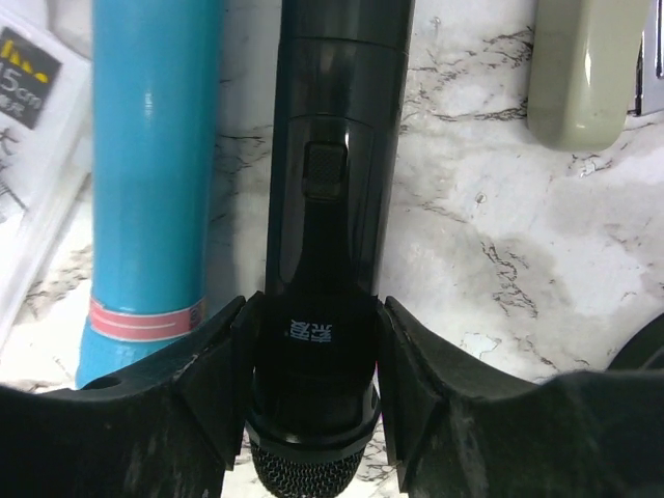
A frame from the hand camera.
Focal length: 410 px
Q1. For a person standing where the camera is and facing the same way, which hand, right or left, is nearer to the blue microphone at <156, 156>?
A1. left

Q2. In a left-right flipped copy of this picture, which side would the blue microphone at <156, 156> be on relative to the black microphone at <332, 104>, right or left?
A2. right

